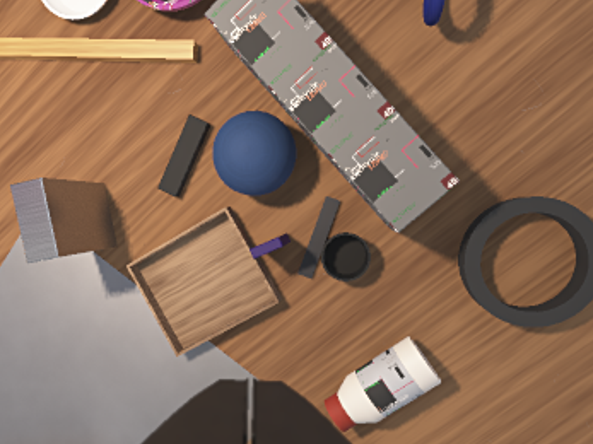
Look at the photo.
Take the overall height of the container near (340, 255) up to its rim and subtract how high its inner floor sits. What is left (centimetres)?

2.0 cm.

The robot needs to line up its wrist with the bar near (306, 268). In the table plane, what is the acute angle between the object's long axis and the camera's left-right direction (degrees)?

70°.

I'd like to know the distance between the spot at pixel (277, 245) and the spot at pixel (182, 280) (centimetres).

11.5 cm.

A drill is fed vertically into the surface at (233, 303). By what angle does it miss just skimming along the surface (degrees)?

90°.

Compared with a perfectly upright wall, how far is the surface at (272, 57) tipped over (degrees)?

90°.

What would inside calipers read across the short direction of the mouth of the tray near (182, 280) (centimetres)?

8.7 cm.

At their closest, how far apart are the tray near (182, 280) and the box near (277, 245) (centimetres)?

0.7 cm.

